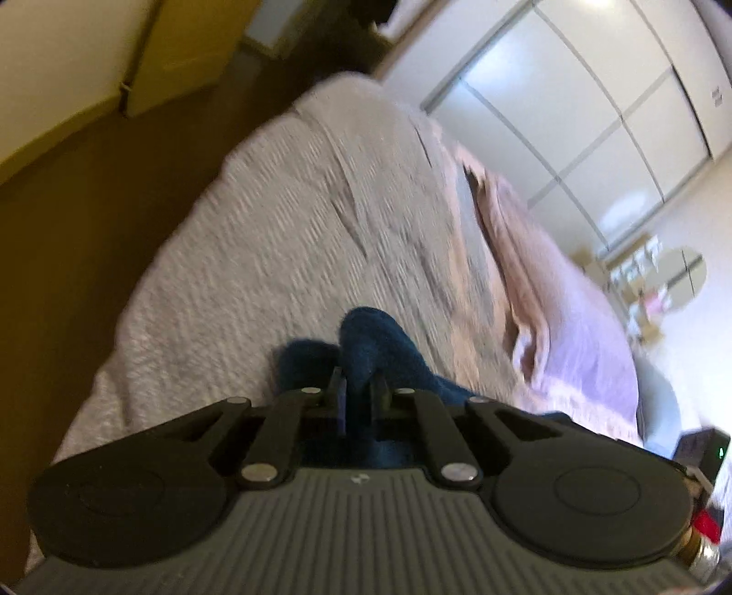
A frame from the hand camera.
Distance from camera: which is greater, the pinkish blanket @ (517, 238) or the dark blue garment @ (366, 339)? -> the pinkish blanket
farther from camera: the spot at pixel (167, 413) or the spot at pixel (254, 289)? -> the spot at pixel (254, 289)
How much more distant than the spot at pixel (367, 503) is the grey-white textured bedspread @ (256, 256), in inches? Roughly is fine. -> 7 inches
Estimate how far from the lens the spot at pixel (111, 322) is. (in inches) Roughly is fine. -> 25 inches
